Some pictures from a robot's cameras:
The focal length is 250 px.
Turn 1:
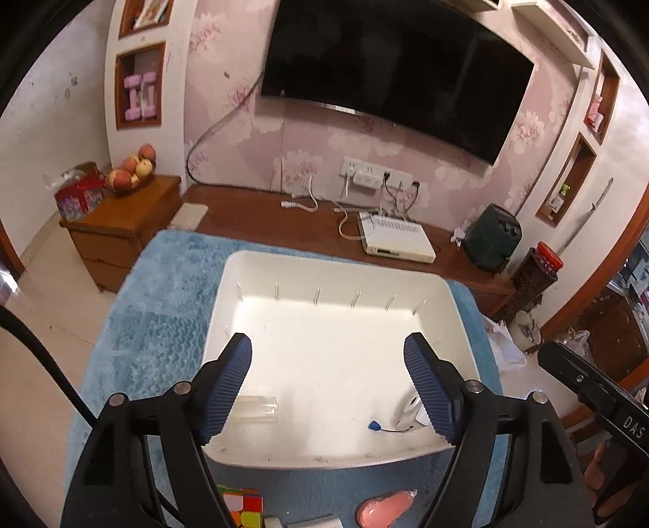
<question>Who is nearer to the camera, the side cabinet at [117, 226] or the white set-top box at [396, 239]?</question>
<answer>the side cabinet</answer>
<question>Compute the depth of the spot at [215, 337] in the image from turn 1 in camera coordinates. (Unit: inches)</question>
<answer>~9.4 inches</answer>
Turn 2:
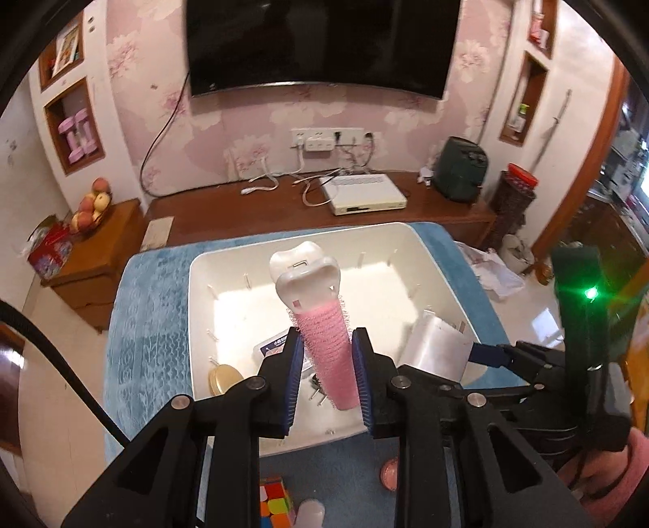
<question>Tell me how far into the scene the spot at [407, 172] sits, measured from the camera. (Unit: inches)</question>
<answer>~48.6 inches</answer>
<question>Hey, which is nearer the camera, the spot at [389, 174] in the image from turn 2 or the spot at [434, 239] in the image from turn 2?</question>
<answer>the spot at [434, 239] in the image from turn 2</answer>
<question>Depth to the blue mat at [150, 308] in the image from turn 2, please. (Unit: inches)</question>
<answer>~12.8 inches</answer>
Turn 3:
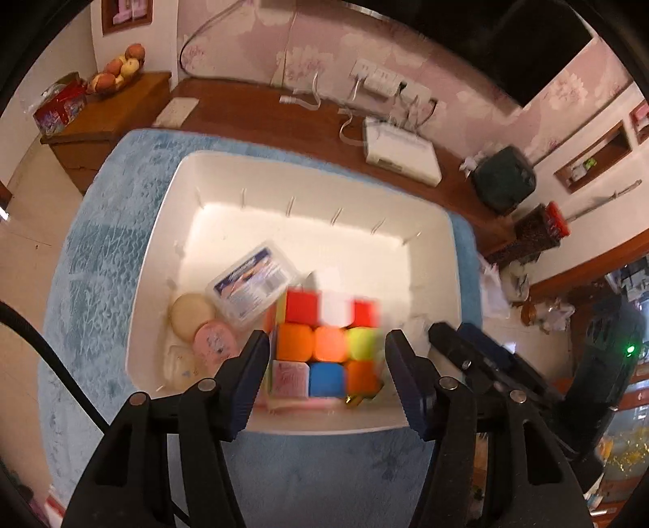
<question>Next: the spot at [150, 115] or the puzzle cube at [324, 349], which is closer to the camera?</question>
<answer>the puzzle cube at [324, 349]</answer>
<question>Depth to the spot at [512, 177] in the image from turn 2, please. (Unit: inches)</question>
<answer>~38.8 inches</answer>
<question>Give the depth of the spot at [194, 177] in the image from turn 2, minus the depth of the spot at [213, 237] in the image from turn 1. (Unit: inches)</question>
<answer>22.0 inches</answer>
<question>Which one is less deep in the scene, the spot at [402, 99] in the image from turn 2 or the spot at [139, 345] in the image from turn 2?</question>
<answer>the spot at [139, 345] in the image from turn 2</answer>
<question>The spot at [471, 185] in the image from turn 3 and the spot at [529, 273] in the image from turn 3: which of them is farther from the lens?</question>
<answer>the spot at [529, 273] in the image from turn 3</answer>
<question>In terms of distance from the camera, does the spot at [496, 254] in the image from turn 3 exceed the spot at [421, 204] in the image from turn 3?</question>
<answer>yes</answer>
